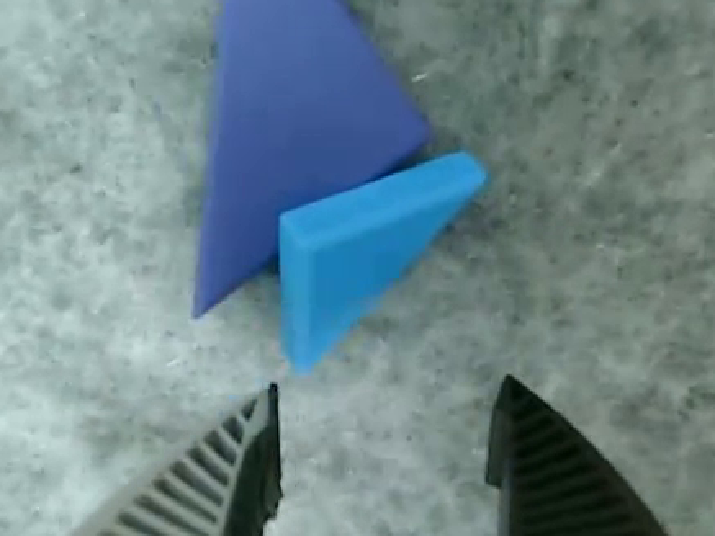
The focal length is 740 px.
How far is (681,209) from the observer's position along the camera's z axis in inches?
5.16

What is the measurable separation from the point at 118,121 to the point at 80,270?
2.7 centimetres

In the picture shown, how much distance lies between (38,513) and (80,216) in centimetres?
6.2

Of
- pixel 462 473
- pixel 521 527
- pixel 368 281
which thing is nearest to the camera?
pixel 521 527

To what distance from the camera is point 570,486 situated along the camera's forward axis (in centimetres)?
9.9

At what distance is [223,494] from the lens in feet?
0.317

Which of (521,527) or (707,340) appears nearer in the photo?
(521,527)

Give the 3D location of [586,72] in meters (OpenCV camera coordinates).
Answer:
(0.038, -0.033, 0.125)

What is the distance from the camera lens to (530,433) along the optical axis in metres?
0.112

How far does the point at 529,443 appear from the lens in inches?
4.29

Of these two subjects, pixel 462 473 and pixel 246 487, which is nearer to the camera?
pixel 246 487

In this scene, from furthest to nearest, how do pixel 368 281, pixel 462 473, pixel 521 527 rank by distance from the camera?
pixel 462 473 → pixel 368 281 → pixel 521 527

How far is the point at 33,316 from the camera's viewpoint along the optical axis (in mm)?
133

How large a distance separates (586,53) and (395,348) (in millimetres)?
61

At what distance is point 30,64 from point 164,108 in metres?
0.022

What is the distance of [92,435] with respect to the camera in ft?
0.461

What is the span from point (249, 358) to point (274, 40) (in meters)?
0.057

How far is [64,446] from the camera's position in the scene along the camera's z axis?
141 mm

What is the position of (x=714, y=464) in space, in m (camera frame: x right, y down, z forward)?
(0.071, 0.039, 0.145)

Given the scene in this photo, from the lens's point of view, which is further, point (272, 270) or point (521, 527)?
point (272, 270)

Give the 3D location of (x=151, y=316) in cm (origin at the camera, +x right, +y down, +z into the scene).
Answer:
(-3.7, 0.9, 13.4)

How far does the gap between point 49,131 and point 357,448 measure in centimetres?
7.9

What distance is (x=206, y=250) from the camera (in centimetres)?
12.0
